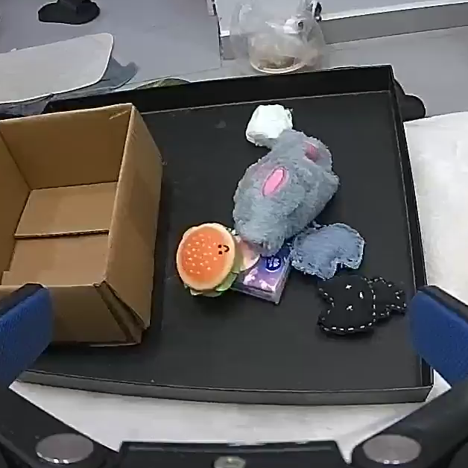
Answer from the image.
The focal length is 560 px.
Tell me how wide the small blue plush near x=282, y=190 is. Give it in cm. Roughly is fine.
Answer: 7 cm.
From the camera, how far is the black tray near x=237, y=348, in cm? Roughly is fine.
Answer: 40 cm.
